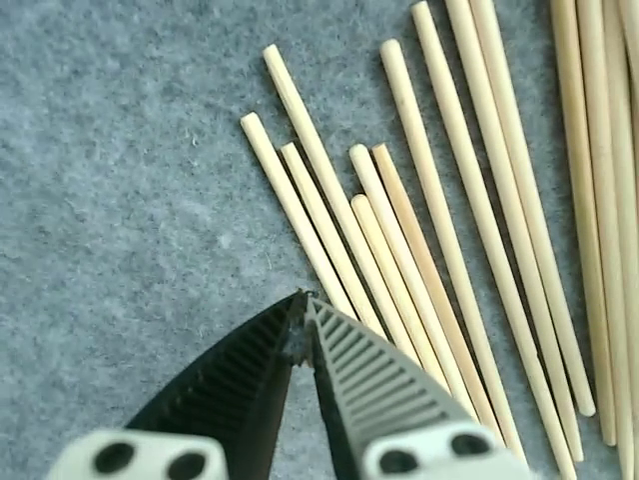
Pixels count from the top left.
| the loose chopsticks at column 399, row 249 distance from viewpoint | 5.9 inches |
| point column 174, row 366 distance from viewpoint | 6.6 inches |
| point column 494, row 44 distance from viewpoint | 4.9 inches |
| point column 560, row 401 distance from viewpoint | 6.7 inches |
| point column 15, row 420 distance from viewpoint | 6.9 inches |
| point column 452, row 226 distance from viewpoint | 5.7 inches |
